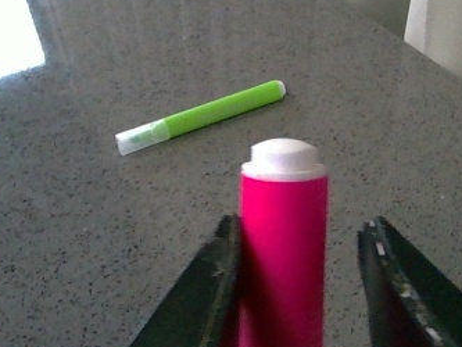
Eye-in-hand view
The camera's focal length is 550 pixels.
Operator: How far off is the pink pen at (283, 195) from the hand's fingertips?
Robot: 0.6 in
